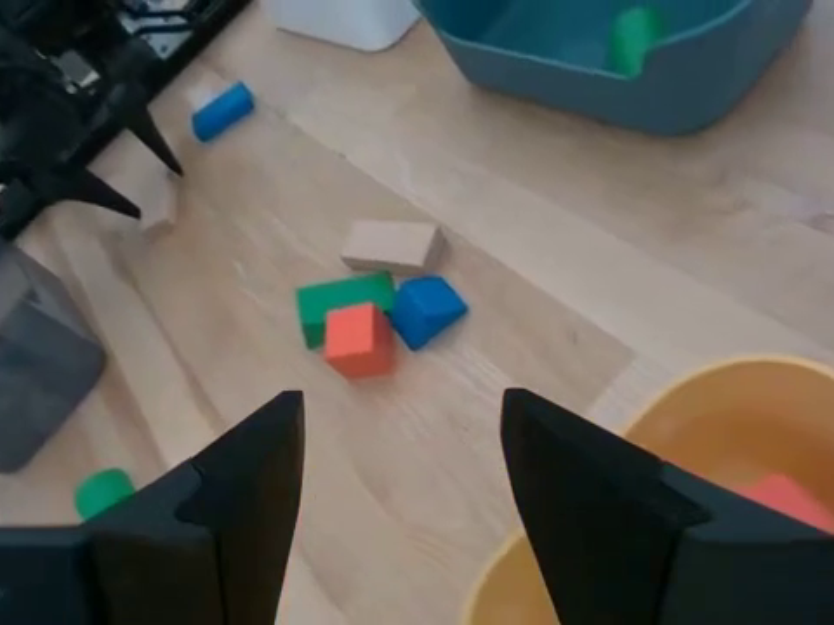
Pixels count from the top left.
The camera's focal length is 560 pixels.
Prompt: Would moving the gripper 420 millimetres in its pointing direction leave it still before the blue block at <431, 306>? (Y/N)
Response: N

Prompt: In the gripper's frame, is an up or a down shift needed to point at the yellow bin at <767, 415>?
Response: To aim directly at the yellow bin at <767, 415>, the end effector must shift, in its own frame, down.

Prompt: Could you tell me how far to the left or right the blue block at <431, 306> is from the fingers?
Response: The horizontal offset in the image from the tool tip to the blue block at <431, 306> is 4 centimetres to the right.

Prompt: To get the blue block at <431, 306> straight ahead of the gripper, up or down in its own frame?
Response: In the tool frame, pointing straight at the blue block at <431, 306> requires the gripper to move down.

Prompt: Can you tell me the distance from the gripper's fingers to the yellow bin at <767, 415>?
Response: From the end effector fingertips to the yellow bin at <767, 415> it is 15 centimetres.

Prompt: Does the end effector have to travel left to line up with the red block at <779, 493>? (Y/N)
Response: N

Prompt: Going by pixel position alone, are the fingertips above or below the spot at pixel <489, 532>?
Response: The fingertips appear above the spot at pixel <489, 532> in the picture.

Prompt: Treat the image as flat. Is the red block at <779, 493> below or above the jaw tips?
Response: The red block at <779, 493> appears below the jaw tips in the image.

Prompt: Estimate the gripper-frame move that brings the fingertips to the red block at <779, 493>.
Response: In the end effector's frame, the offset from the fingertips to the red block at <779, 493> is 12 centimetres to the right, 6 centimetres down and 5 centimetres forward.

